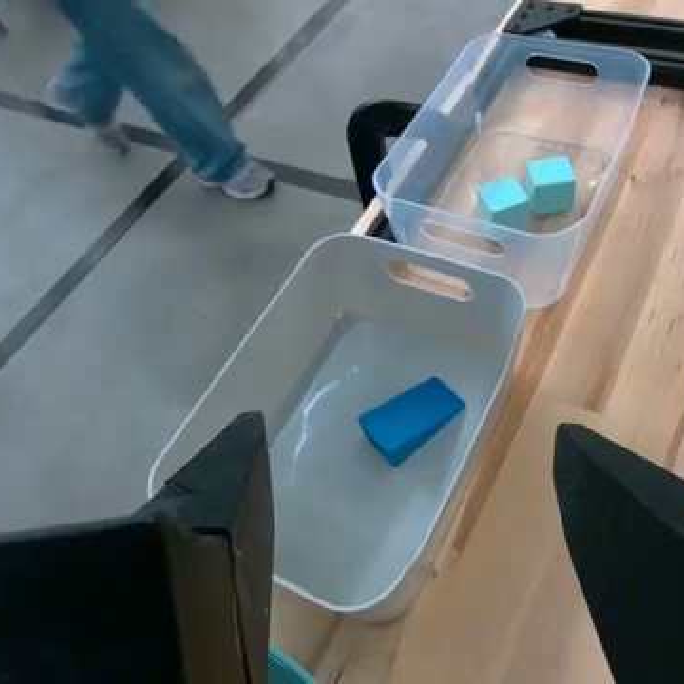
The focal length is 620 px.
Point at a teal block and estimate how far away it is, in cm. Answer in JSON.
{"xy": [504, 200], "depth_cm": 44.5}
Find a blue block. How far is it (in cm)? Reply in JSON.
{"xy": [411, 417], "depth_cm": 37.2}
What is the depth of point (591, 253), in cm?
44.5
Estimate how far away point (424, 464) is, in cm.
37.0
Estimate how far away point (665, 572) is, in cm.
7.0
